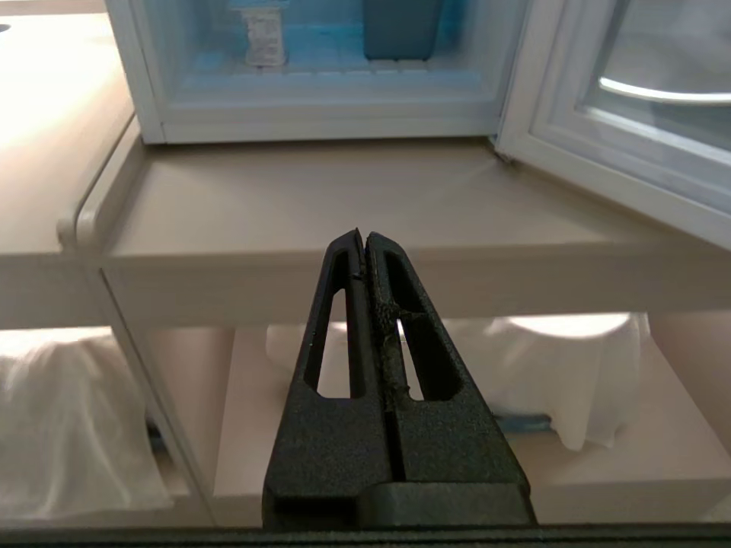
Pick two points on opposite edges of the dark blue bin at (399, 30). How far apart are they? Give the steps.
Real size ≈ 7.6 cm
Edge pixels: (364, 30), (437, 30)
Size in pixels = 437 − 364 = 73 px
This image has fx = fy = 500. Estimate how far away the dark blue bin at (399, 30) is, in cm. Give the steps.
Depth = focal length × real size / size in pixels = 500 × 7.6 / 73 = 52.1 cm
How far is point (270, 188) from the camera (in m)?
0.458
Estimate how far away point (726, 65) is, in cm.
34.3
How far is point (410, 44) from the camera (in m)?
0.522
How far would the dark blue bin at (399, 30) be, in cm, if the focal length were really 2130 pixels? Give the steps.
Depth = focal length × real size / size in pixels = 2130 × 7.6 / 73 = 221.8 cm
